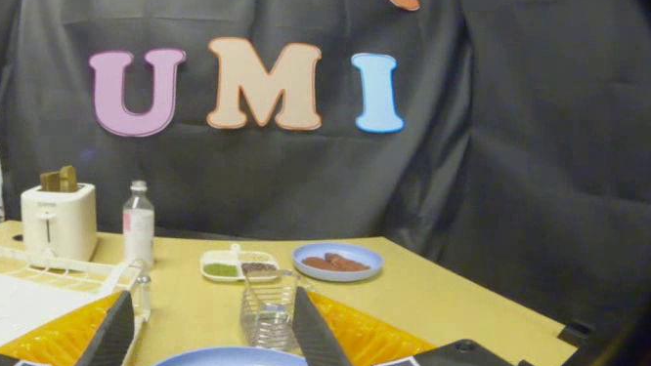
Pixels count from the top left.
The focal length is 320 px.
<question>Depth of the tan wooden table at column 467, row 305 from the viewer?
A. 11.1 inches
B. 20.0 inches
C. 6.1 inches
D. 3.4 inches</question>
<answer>B. 20.0 inches</answer>
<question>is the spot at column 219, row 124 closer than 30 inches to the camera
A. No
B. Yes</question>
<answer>A. No</answer>
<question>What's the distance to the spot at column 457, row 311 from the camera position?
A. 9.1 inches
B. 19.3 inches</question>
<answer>B. 19.3 inches</answer>
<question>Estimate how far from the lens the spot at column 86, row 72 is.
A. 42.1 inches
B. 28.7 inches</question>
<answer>B. 28.7 inches</answer>
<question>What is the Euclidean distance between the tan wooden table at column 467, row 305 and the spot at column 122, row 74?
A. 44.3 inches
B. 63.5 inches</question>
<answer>A. 44.3 inches</answer>
